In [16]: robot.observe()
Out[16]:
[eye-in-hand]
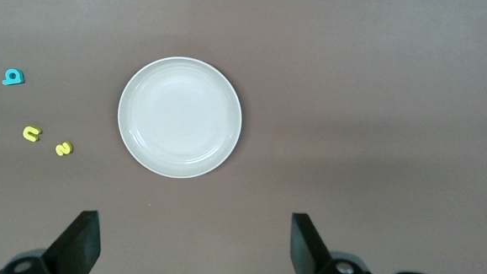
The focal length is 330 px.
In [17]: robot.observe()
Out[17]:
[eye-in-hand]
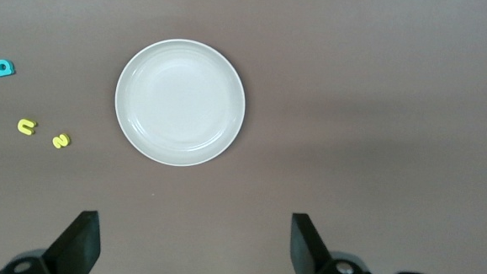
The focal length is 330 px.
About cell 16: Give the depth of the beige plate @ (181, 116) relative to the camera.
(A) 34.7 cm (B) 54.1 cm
(B) 54.1 cm
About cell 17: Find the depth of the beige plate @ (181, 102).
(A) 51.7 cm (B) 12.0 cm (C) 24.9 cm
(A) 51.7 cm
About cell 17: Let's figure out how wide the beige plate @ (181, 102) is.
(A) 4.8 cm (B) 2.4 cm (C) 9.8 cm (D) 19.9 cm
(D) 19.9 cm
